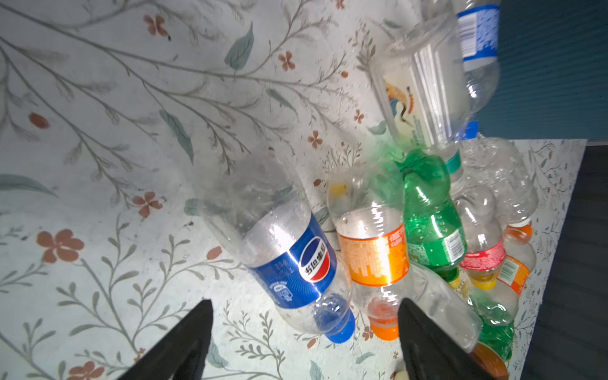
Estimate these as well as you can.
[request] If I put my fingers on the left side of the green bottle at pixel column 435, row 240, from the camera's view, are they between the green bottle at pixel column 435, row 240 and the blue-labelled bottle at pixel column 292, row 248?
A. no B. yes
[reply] B. yes
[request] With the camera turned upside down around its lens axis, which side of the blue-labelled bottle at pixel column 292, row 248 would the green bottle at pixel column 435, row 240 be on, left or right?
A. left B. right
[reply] A. left
